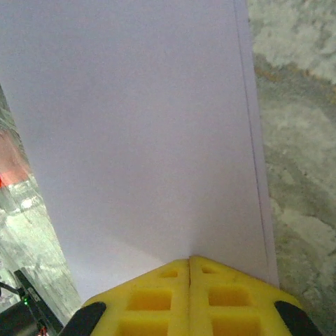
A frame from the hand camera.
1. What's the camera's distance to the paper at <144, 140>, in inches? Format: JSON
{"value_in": 3.5}
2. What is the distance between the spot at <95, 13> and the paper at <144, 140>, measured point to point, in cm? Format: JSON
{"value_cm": 4.2}
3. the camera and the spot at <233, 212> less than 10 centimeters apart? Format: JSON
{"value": true}
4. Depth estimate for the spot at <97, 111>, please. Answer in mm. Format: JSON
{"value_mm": 105}
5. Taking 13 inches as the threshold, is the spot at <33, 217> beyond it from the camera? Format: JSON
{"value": false}
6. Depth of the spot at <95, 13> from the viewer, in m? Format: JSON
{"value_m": 0.086}
